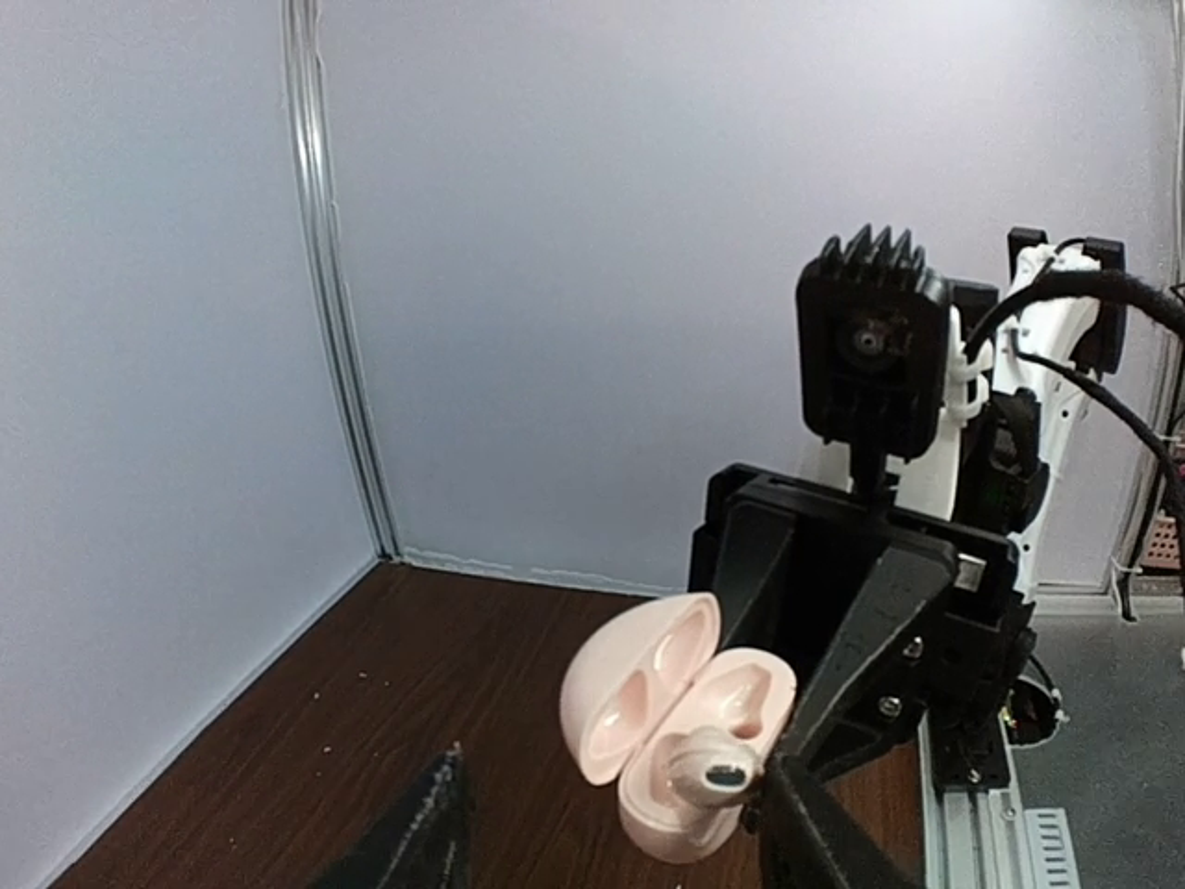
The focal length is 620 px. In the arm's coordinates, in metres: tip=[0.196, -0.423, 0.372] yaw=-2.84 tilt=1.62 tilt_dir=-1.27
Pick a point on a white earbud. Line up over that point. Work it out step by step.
White earbud: at (713, 769)
Spot straight below the gripper: (621, 825)
Gap right in the picture ≈ 0.018 m
Gap up in the picture ≈ 0.006 m
Picture right, in the arm's axes = (cos(yaw), sin(yaw)) = (cos(-2.84), sin(-2.84)) = (-0.955, -0.297)
Picture up, in the arm's axes = (-sin(yaw), cos(yaw)) = (0.297, -0.955)
Move = gap right · picture right + gap up · picture up = 0.018 · (-0.955, -0.297) + 0.006 · (0.297, -0.955) = (-0.015, -0.011) m
Target = tip + move = (0.196, -0.423) + (-0.015, -0.011) = (0.181, -0.434) m
Length of the move = √((-0.015)² + (-0.011)²) = 0.019 m
Lined up before the move (within 0.02 m)? 0.019 < 0.02, so yes
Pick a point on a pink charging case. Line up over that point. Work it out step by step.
Pink charging case: at (643, 684)
Spot straight below the gripper: (621, 825)
Gap right in the picture ≈ 0.006 m
Gap up in the picture ≈ 0.022 m
Picture right, in the arm's axes = (cos(yaw), sin(yaw)) = (cos(-2.84), sin(-2.84)) = (-0.955, -0.297)
Picture up, in the arm's axes = (-sin(yaw), cos(yaw)) = (0.297, -0.955)
Move = gap right · picture right + gap up · picture up = 0.006 · (-0.955, -0.297) + 0.022 · (0.297, -0.955) = (0.001, -0.023) m
Target = tip + move = (0.196, -0.423) + (0.001, -0.023) = (0.197, -0.446) m
Length of the move = √(0.001² + (-0.023)²) = 0.023 m
Lined up before the move (within 0.02 m)? 0.023 ≥ 0.02, so no
